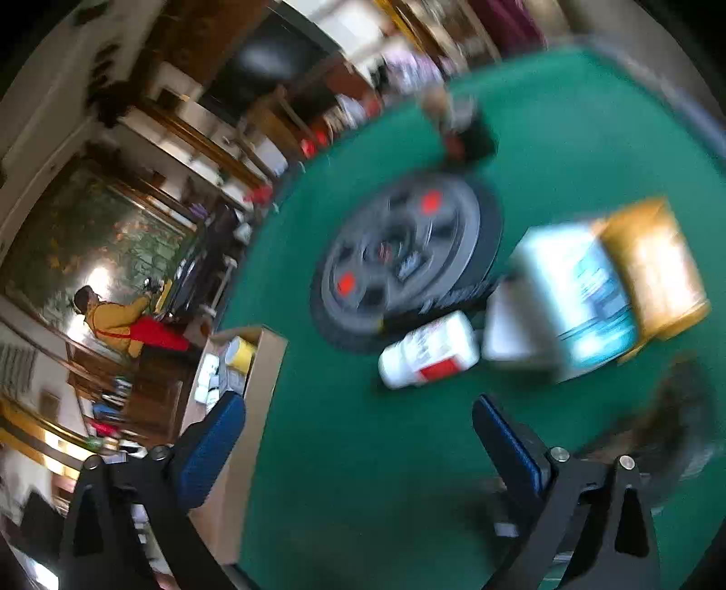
Input: depth of the spot at pixel (x=300, y=166)
Give it in millimetres.
Output: about 672 mm
Input: Is the spot at pixel (x=440, y=408) less than 400 mm away from where the picture was taken? Return a boolean.
Output: true
Input: Tell me if the spot at pixel (x=335, y=86) is farther away than the spot at pixel (x=124, y=379). Return a boolean.
Output: false
Input: depth check: the spot at pixel (x=383, y=548) beyond the spot at pixel (x=246, y=180)? Return a boolean.
Output: false
Input: Quick one: depth of the spot at pixel (x=479, y=300) (millimetres)?
Output: about 189 mm
Input: Quick check: how far is the spot at pixel (x=440, y=408) from the spot at pixel (x=124, y=379) (millimetres)?
Output: about 3121 mm
Input: need distance the spot at pixel (x=300, y=166) to the spot at pixel (x=479, y=300)
Give it in millimetres.
Output: about 668 mm
